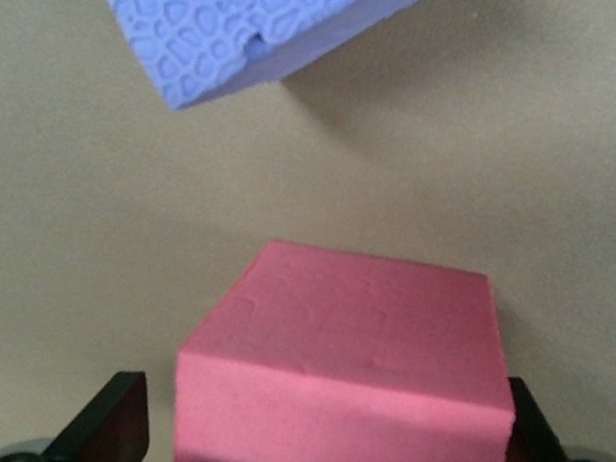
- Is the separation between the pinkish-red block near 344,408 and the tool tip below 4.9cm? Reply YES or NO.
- NO
